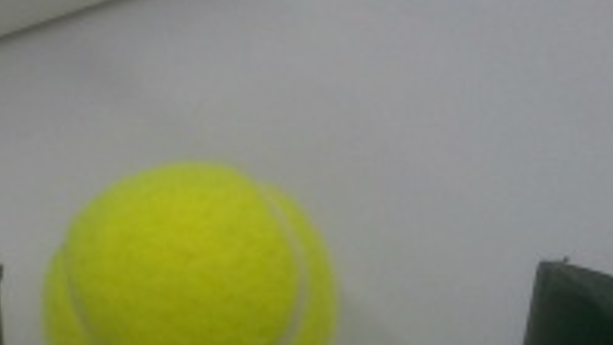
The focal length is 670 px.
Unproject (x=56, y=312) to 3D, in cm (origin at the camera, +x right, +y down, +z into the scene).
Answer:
(-5.2, 2.9, 13.3)

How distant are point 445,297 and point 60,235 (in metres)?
0.124

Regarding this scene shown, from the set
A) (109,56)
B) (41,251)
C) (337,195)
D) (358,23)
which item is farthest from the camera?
(358,23)

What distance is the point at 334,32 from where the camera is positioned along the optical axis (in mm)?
321

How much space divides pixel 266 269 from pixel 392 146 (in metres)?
0.143

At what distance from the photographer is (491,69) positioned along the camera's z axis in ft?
1.033

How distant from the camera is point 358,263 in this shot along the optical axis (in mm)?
219

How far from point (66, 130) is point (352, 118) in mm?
112

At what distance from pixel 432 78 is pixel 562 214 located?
0.274 feet

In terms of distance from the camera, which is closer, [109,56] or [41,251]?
[41,251]

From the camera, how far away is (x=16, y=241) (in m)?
0.203

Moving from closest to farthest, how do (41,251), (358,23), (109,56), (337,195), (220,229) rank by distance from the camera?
(220,229) < (41,251) < (337,195) < (109,56) < (358,23)

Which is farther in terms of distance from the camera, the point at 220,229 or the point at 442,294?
the point at 442,294

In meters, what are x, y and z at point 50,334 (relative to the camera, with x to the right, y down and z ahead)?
(-0.055, 0.035, 0.135)

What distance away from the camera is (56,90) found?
261mm

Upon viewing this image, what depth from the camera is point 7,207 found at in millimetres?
212

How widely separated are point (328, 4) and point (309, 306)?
228mm

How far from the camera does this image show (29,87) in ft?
0.851

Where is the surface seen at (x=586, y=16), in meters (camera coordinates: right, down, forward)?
(0.134, -0.074, 0.363)

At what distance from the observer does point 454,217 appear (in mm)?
242

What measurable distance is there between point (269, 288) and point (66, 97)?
0.164 meters

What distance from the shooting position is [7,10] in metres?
0.271

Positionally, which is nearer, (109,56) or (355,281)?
(355,281)
